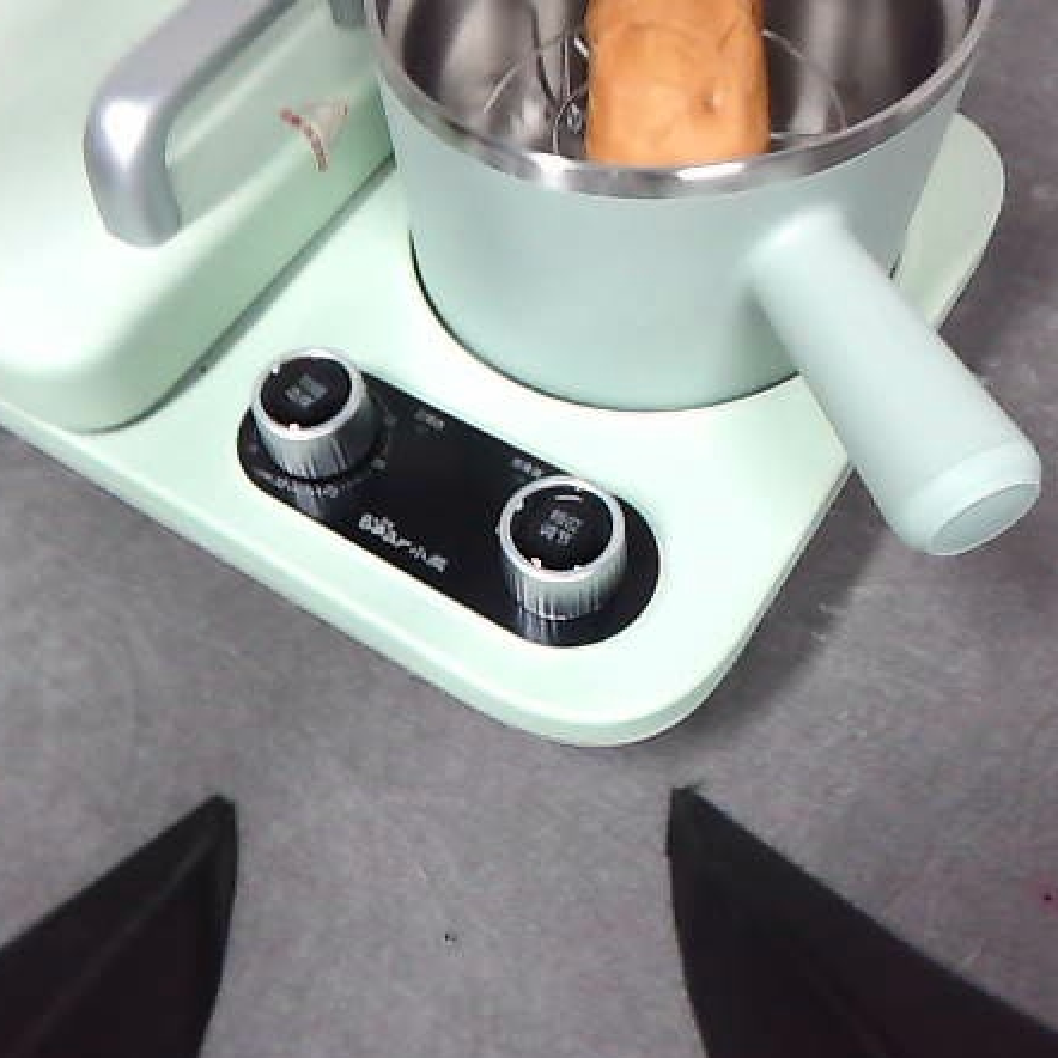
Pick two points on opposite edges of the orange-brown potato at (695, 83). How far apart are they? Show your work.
Physical size ≈ 4.7 cm
Opposite edges: (590, 83), (769, 83)
Size in pixels = 769 - 590 = 179 px
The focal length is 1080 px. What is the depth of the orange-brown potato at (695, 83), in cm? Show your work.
Depth = focal length * physical size / size in pixels = 1080 * 4.7 / 179 = 28.4 cm
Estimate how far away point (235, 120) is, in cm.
33.9
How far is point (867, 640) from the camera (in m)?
0.34
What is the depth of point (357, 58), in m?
0.36
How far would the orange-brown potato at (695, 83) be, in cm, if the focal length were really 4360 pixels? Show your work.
Depth = focal length * physical size / size in pixels = 4360 * 4.7 / 179 = 114.5 cm
